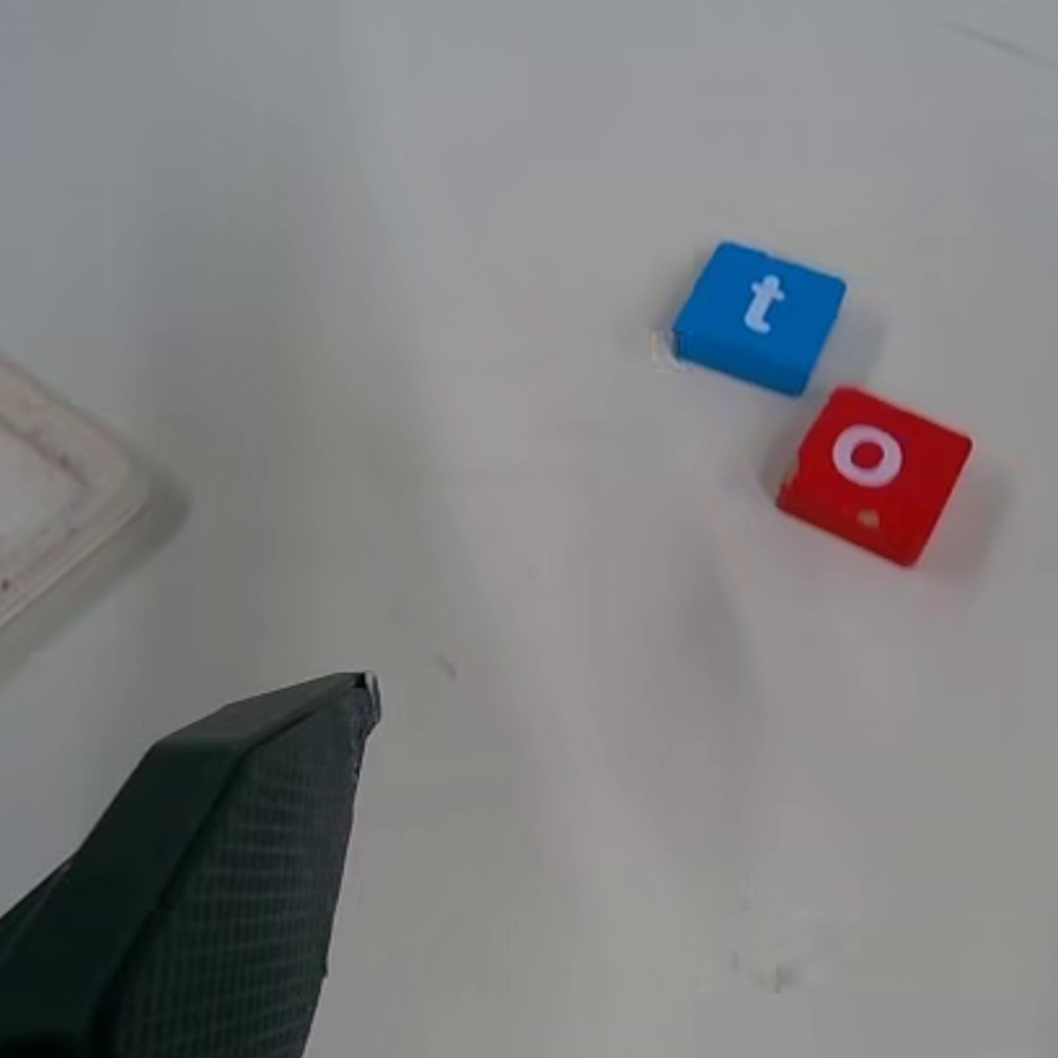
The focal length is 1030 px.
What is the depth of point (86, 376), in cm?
21.8
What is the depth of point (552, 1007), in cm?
16.1
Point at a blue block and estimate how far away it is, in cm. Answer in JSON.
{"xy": [759, 316], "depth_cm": 22.0}
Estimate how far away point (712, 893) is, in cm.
17.3
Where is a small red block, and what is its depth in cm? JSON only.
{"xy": [875, 477], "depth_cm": 20.3}
